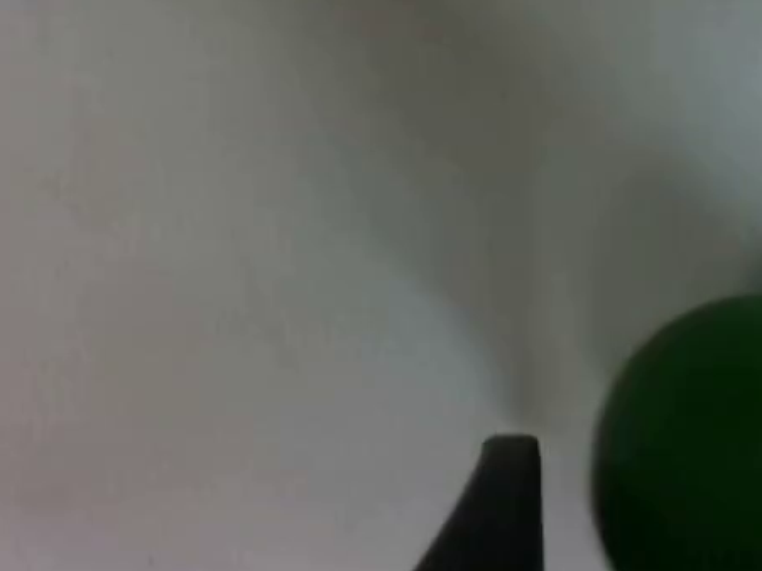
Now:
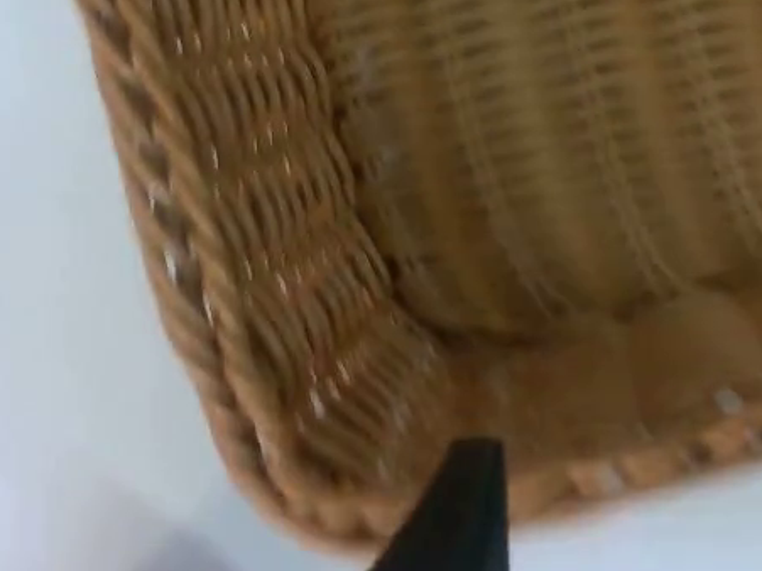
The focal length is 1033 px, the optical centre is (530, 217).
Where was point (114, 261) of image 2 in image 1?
out of view
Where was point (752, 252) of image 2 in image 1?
out of view
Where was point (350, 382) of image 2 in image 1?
out of view
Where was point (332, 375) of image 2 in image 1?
out of view
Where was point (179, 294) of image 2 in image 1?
out of view
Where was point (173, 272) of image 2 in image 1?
out of view
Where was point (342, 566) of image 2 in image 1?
out of view
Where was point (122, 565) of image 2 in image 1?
out of view
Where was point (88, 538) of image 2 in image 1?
out of view
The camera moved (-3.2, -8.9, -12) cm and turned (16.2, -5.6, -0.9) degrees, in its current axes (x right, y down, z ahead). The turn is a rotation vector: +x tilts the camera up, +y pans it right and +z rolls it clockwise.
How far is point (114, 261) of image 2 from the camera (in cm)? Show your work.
In image 1: out of view, so can't triangulate
Depth ≈ 27.2 cm
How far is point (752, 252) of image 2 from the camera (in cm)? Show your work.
In image 1: out of view, so can't triangulate
Depth ≈ 23.8 cm
